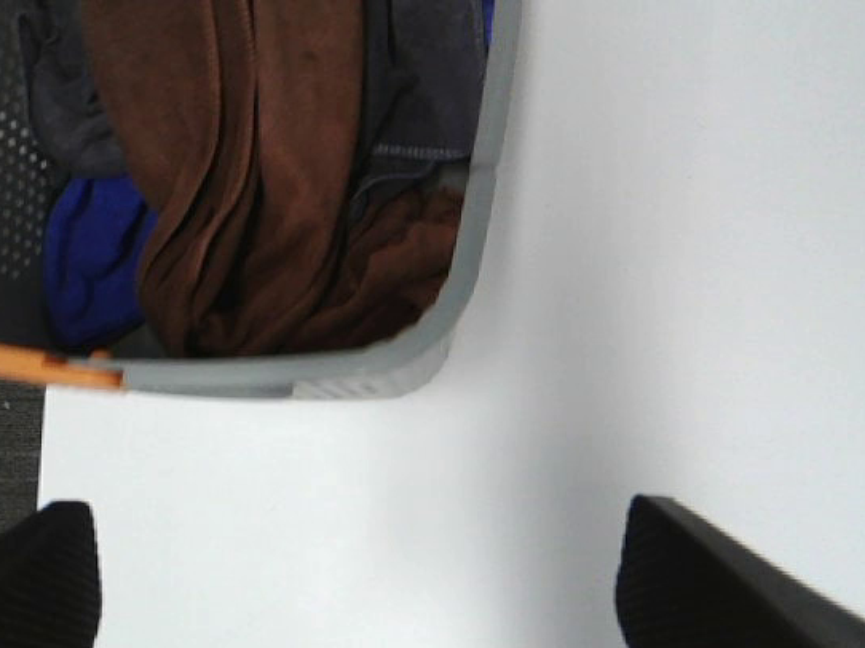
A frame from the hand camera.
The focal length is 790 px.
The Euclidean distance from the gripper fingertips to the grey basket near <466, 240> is 7.1 in.
